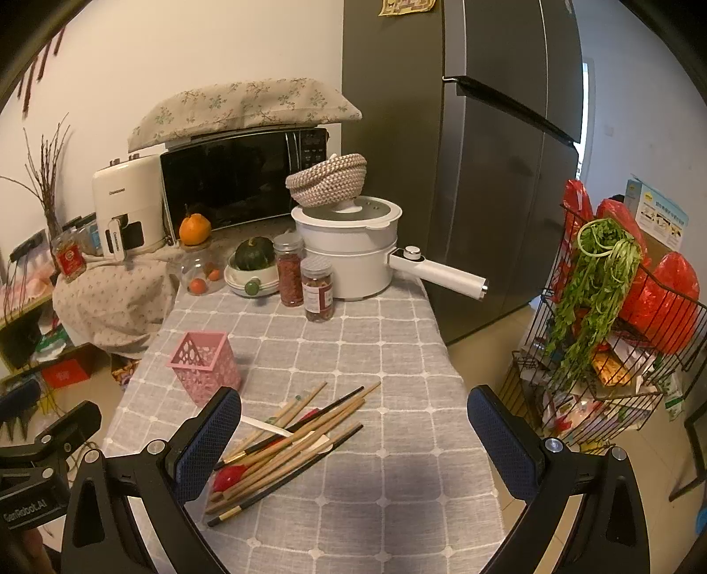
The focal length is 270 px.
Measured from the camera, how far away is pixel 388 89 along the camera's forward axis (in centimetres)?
59.2

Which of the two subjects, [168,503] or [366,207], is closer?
[168,503]

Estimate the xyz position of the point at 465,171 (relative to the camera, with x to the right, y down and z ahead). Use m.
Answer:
(0.245, -0.313, 0.517)

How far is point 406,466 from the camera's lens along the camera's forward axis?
0.30m

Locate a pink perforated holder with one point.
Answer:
(205, 366)

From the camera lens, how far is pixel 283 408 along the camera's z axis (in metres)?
0.37

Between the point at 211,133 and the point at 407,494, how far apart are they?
79.9cm

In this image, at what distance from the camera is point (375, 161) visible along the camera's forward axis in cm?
77.6

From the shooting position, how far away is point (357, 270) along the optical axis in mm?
533

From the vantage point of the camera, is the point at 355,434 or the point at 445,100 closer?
the point at 355,434

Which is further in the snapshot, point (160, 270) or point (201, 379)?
point (160, 270)

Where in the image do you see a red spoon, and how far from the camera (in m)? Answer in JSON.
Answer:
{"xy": [227, 476], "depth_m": 0.261}

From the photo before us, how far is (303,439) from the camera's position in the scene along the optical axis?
0.33m

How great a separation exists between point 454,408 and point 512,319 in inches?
34.40

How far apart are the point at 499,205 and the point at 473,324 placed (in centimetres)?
44.8

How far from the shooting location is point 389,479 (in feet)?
0.94

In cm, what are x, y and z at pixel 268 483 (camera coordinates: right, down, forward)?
(-10.6, 21.0, 27.1)

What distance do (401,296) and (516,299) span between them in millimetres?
701

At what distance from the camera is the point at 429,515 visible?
239 mm
